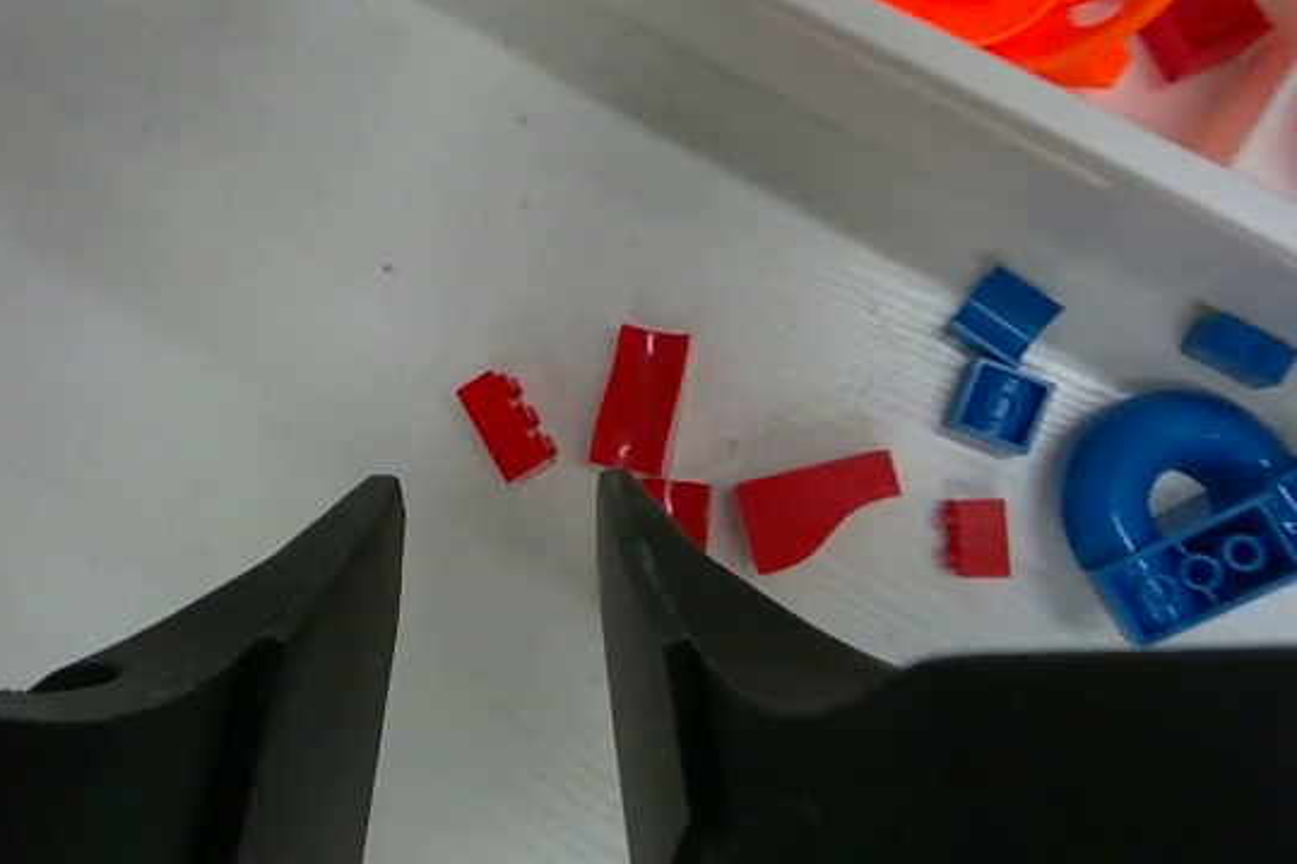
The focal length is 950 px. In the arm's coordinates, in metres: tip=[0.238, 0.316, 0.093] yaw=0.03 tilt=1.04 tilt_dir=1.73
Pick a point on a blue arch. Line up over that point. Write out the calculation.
Blue arch: at (1189, 509)
Spot straight below the gripper: (582, 500)
Error right in the picture: about 0.121 m
Error up in the picture: about -0.005 m
Picture right, in the arm's axes = (cos(yaw), sin(yaw)) = (cos(0.03), sin(0.03)) = (1.000, 0.030)
Picture up, in the arm's axes = (-sin(yaw), cos(yaw)) = (-0.030, 1.000)
Move = error right * picture right + error up * picture up = 0.121 * (1.000, 0.030) + (-0.005) * (-0.030, 1.000) = (0.121, -0.001) m
New position = tip + move = (0.238, 0.316) + (0.121, -0.001) = (0.359, 0.315) m
Distance to move = sqrt(0.121^2 + (-0.001)^2) = 0.121 m
Already lined up (within 0.02 m)? 0.121 >= 0.02, so no
